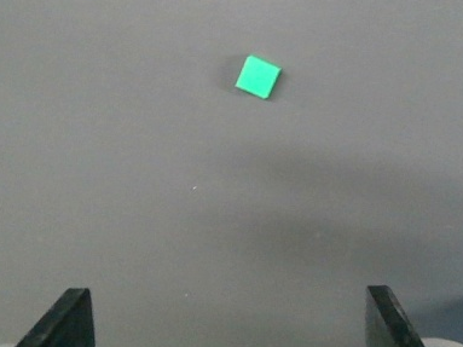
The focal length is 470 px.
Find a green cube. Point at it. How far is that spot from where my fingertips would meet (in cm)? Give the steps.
Where the fingertips would meet: at (230, 317), depth ≈ 16.4 cm
Green cube: at (258, 77), depth ≈ 50.4 cm
Ahead = object depth − fingertip depth = 50.4 − 16.4 = 34.0 cm
Right of the fingertips ≈ 0.8 cm
Down from the fingertips ≈ -13.0 cm
Straight-line distance = √(ahead² + right² + down²) = √(34.0² + 0.8² + (-13.0)²) = 36.4 cm
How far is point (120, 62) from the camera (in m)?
0.53
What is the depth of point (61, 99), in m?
0.54
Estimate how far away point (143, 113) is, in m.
0.54
